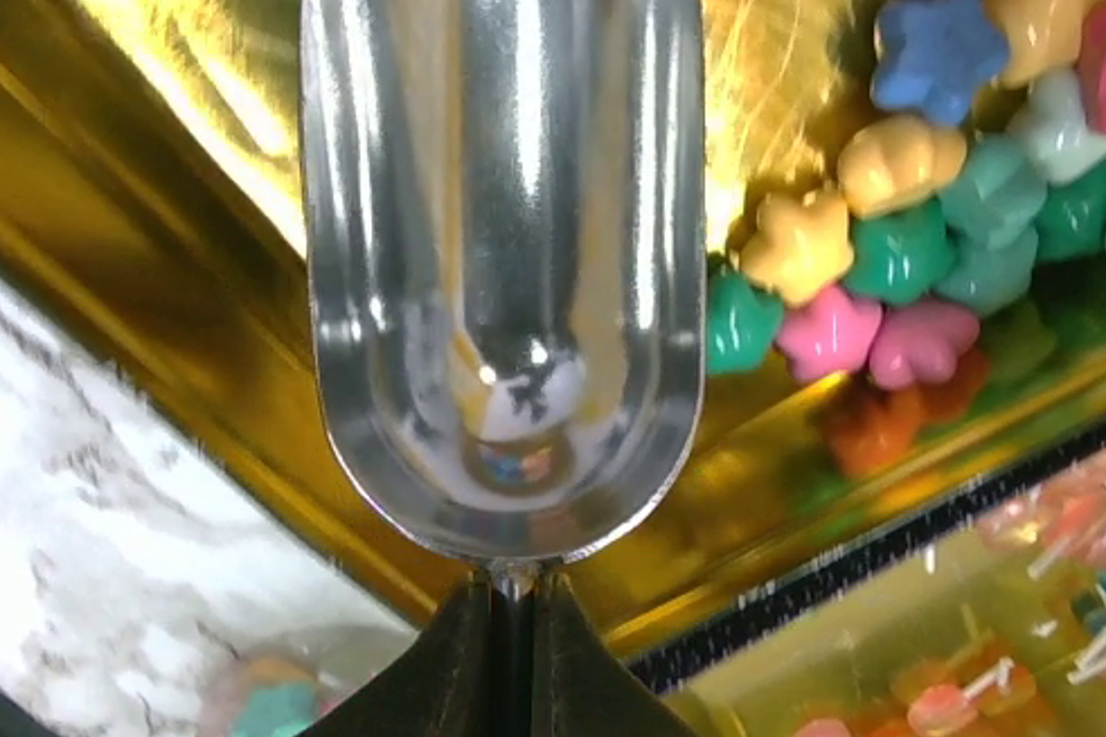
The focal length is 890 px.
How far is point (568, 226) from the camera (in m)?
0.130
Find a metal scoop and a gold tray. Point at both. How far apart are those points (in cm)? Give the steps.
Metal scoop: pixel (501, 80), depth ≈ 12.2 cm
Gold tray: pixel (82, 98), depth ≈ 14.2 cm
Offset in the image plane ≈ 7.0 cm
Depth offset = 14.2 - 12.2 = 2.0 cm
Straight-line distance = √(offset in the image plane² + depth offset²) = √(7.0² + 2.0²) = 7.3 cm
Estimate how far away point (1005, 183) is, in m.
0.167
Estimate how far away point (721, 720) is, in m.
0.301
